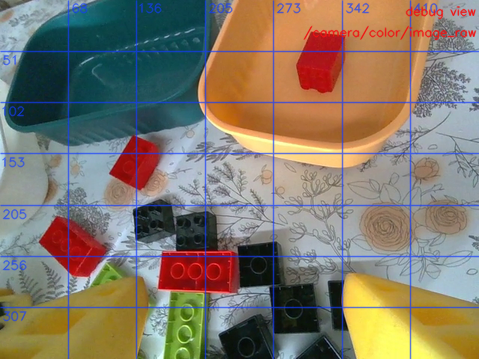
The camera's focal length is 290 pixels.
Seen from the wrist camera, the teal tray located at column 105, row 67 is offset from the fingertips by 180 mm to the left.
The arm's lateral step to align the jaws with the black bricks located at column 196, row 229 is 39 mm to the left.
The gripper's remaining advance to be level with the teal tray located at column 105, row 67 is 347 mm.
